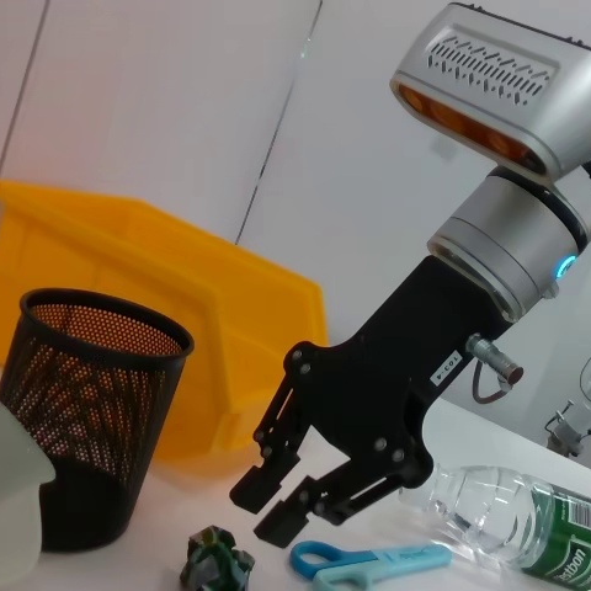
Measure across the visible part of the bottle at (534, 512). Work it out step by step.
Physical span ≈ 6.0 cm
Edge pixels: (515, 568), (546, 482)
Span in the image = sqrt((546 - 515)^2 + (568 - 482)^2) = 91 px
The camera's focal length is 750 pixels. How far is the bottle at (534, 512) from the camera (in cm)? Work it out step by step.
Depth = focal length * physical span / span in the image = 750 * 6.0 / 91 = 49.5 cm
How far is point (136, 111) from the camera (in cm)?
64.3
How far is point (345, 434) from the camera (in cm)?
33.3
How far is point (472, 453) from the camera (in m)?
0.714
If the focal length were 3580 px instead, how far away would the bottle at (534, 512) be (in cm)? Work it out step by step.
Depth = focal length * physical span / span in the image = 3580 * 6.0 / 91 = 236.0 cm
